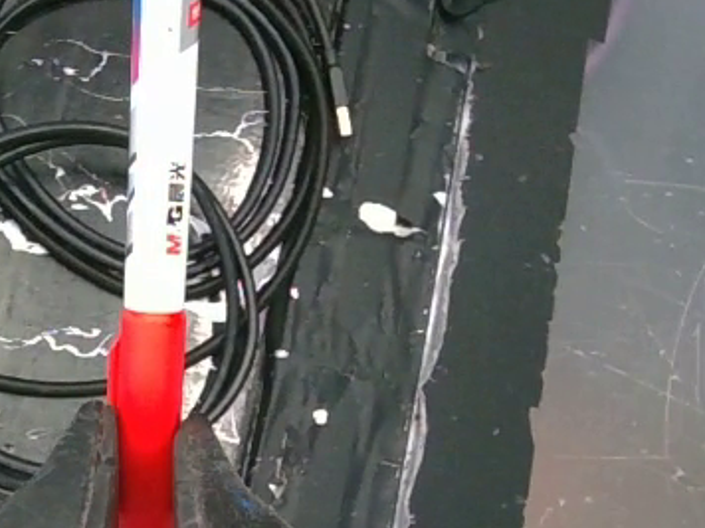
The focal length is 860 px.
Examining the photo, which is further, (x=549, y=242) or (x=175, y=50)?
(x=549, y=242)

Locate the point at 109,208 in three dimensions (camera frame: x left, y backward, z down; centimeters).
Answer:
(9.8, -33.9, -2.3)

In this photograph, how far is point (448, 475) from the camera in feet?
1.215

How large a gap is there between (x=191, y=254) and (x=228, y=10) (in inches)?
4.34

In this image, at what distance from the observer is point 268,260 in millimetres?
360

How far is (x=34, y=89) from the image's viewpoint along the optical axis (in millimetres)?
338

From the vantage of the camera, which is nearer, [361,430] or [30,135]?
[30,135]

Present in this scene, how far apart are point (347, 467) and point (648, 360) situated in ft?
0.498

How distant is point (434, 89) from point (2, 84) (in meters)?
0.192

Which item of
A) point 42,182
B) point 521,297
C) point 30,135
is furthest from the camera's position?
point 521,297

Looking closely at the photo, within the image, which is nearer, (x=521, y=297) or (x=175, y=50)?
(x=175, y=50)

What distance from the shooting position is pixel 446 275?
0.391 m

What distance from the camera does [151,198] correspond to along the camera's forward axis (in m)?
0.133

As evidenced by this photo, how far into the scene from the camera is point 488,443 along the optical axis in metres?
0.380

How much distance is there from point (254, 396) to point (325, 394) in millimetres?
31

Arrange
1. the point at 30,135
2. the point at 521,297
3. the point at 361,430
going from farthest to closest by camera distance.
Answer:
the point at 521,297, the point at 361,430, the point at 30,135

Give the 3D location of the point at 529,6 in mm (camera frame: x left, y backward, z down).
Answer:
(-80, -438, -120)

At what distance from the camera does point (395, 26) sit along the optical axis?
0.411 metres

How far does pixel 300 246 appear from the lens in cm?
35.8

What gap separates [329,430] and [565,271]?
13.3cm

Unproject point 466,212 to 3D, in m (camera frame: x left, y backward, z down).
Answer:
(-0.048, -0.401, -0.022)

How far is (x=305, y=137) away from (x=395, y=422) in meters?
0.127

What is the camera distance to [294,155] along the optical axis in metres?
0.369
